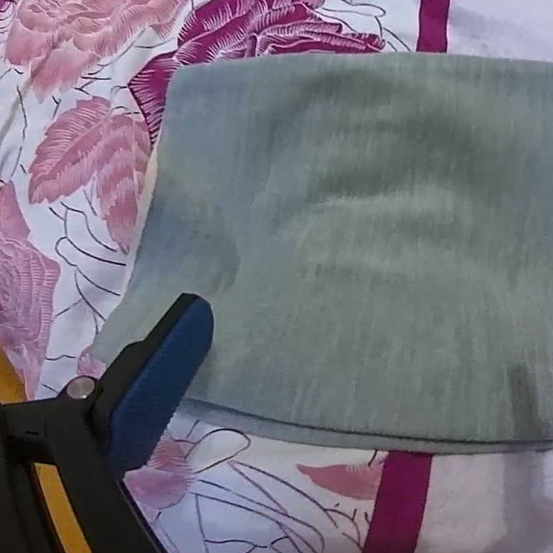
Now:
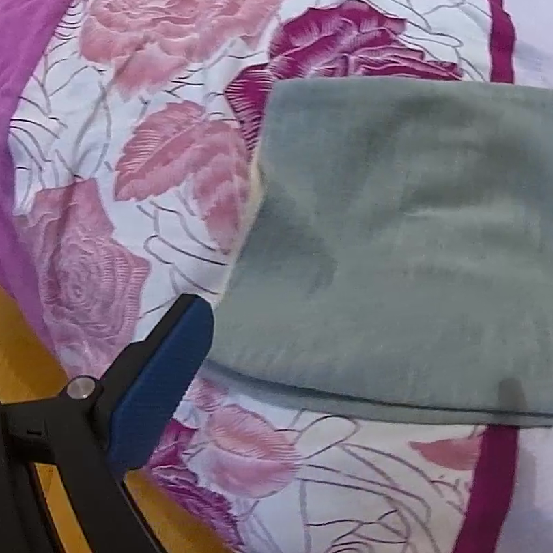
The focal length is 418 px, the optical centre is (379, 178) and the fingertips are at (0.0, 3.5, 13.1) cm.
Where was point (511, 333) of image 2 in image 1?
[423, 344]
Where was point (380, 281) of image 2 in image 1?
[277, 282]
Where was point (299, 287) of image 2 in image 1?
[193, 289]
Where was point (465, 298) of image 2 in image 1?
[373, 300]
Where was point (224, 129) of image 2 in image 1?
[127, 123]
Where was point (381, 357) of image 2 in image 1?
[268, 369]
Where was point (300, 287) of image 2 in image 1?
[193, 289]
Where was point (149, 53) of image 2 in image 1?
[63, 51]
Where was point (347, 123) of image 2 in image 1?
[248, 108]
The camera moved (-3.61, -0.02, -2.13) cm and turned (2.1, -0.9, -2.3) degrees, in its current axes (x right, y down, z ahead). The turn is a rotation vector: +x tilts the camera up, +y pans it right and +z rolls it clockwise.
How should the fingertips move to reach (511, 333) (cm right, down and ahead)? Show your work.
In image 1: (423, 344)
Lens distortion: too large to triangulate
Estimated depth ≈ 14.8 cm
Right of the camera ≈ 5.1 cm
Down from the camera ≈ 6.0 cm
From the fingertips = (right, down, depth) - fingertips = (5.1, 6.0, 14.8) - (0.0, 3.5, 13.1) = (5.1, 2.5, 1.7) cm
Is that point where the fingertips would close? no
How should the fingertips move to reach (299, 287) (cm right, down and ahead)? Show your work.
In image 1: (193, 289)
Lens distortion: too large to triangulate
Estimated depth ≈ 15.6 cm
Right of the camera ≈ -3.1 cm
Down from the camera ≈ 4.2 cm
From the fingertips = (right, down, depth) - fingertips = (-3.1, 4.2, 15.6) - (0.0, 3.5, 13.1) = (-3.1, 0.7, 2.5) cm
Is that point where the fingertips would close? no
